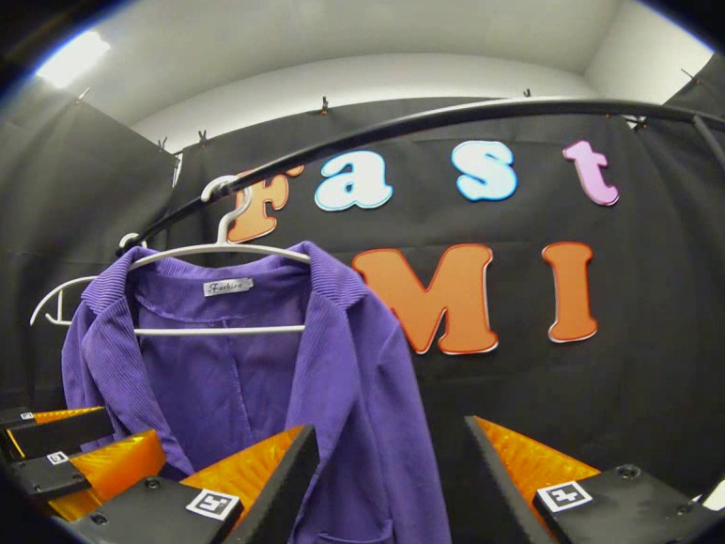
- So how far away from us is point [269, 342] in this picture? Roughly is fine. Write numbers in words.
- thirty-four centimetres
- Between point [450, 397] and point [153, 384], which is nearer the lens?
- point [153, 384]
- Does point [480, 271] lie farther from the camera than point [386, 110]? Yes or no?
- no
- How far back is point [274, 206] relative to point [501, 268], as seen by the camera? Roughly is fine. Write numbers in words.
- seventeen centimetres
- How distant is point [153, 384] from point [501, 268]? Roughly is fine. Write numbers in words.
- eighty-six centimetres
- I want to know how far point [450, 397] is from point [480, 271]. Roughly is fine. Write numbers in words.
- forty-two centimetres
